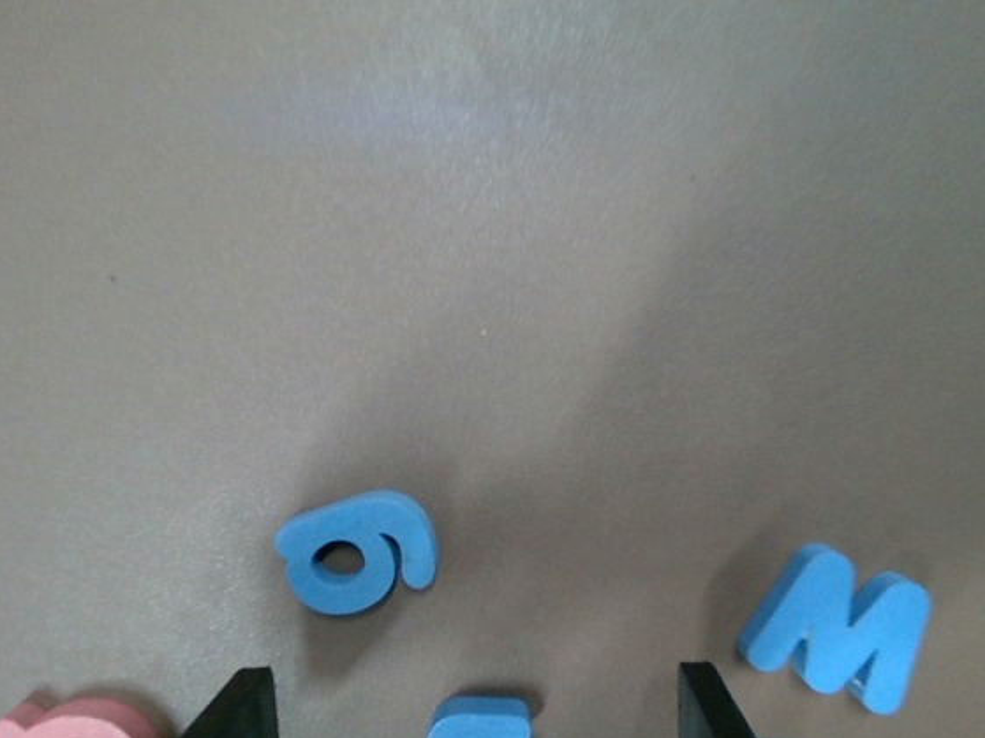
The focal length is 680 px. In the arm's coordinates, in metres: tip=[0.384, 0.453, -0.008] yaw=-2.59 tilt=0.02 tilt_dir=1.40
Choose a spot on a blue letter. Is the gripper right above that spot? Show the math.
Blue letter: pixel (843, 638)
Where the gripper would land: (478, 673)
Error right in the image ≈ 0.084 m
Error up in the image ≈ 0.011 m
Image right, in the arm's axes = (cos(yaw), sin(yaw)) = (cos(-2.59), sin(-2.59)) = (-0.852, -0.524)
Image up, in the arm's axes = (-sin(yaw), cos(yaw)) = (0.524, -0.852)
Move = error right × image right + error up × image up = 0.084 × (-0.852, -0.524) + 0.011 × (0.524, -0.852) = (-0.066, -0.053) m
Target = tip + move = (0.384, 0.453) + (-0.066, -0.053) = (0.318, 0.400) m
Length of the move = √((-0.066)² + (-0.053)²) = 0.085 m
Lined up (within 0.02 m)? 0.085 ≥ 0.02, so no
